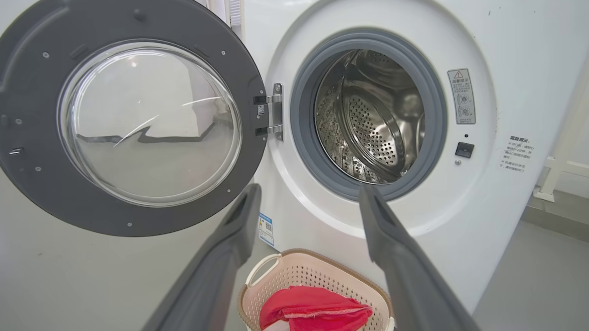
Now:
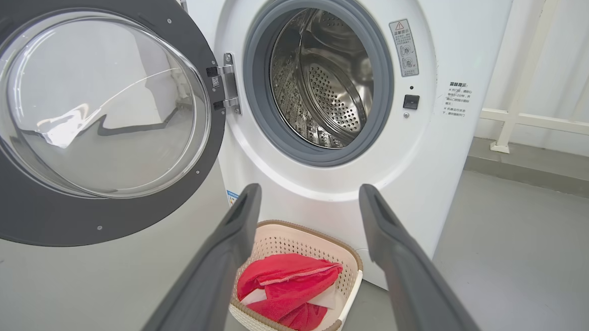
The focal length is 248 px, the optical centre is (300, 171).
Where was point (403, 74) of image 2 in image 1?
[458, 121]
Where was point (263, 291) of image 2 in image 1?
[287, 323]
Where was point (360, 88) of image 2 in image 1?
[401, 123]
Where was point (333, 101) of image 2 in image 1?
[371, 133]
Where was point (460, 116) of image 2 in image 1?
[519, 171]
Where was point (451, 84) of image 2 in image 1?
[511, 138]
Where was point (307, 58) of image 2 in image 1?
[348, 89]
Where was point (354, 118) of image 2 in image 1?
[392, 152]
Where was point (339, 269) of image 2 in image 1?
[369, 312]
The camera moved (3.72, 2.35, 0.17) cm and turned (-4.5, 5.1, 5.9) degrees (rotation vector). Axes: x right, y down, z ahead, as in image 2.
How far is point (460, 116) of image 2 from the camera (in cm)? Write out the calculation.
In image 1: (519, 171)
Lens distortion: too large to triangulate
Depth by eye ≈ 35.7 cm
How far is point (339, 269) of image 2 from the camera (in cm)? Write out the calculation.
In image 1: (369, 312)
Lens distortion: small
With the camera's turn undone = (369, 312) rotated by (4.5, -5.1, -5.9) degrees = (356, 278)
Disparity in x = 356 - 339 = 17 px
Pixels from centre = 356 - 300 = 56 px
Depth = (focal length × move right - pixels from centre × move ahead) / disparity = (248 × 3.72 - 56 × 0.17) / 17 = (922.56 - 9.52) / 17 = 913.04 / 17 = 53.7 cm
